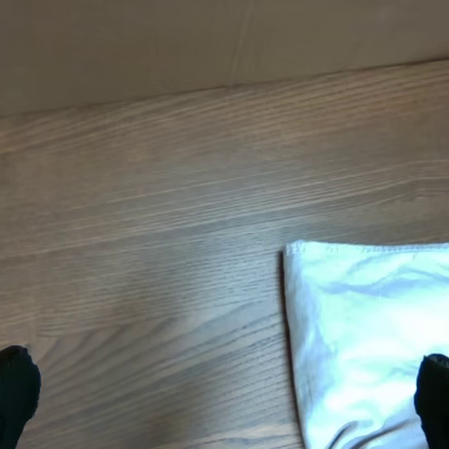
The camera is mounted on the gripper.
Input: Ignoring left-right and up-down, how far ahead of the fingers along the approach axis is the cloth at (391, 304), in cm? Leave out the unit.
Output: 28.2
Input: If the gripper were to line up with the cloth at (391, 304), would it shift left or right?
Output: right
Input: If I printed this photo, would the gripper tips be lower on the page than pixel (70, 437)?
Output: no
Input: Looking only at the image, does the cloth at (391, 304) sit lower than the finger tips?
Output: no
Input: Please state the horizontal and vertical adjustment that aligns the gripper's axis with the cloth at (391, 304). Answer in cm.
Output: right by 17.6, down by 19.5
